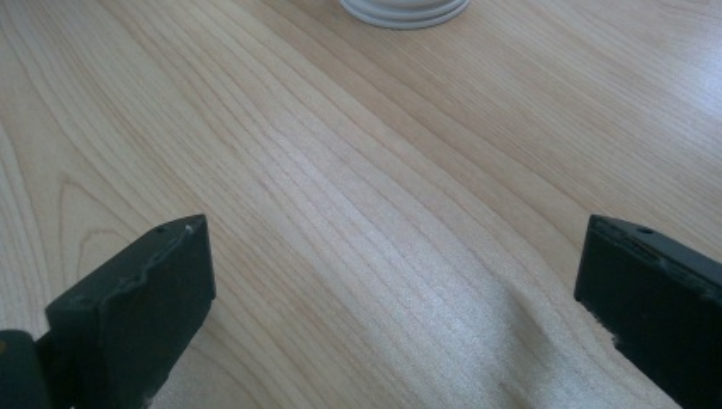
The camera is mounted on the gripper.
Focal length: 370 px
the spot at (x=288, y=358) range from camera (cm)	11
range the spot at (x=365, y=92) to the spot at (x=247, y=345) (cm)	11
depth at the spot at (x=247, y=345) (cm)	11
